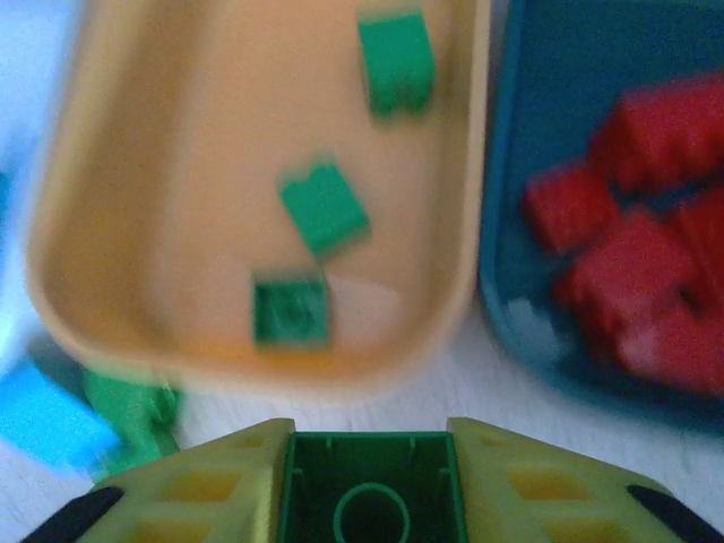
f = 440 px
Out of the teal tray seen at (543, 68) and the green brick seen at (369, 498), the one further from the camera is the teal tray.
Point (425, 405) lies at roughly 200 mm from the camera.
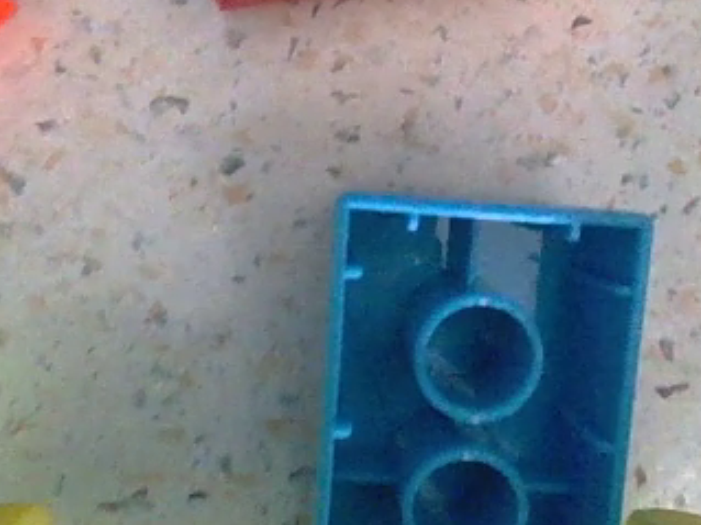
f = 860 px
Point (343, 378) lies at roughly 103 mm from the camera.
